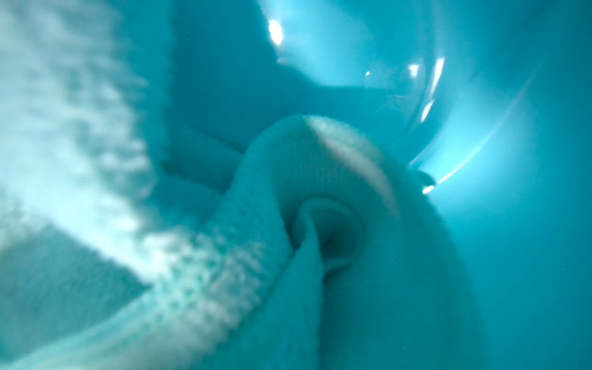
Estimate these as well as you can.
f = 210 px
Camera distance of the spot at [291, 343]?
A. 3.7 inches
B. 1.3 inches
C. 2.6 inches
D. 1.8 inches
C.
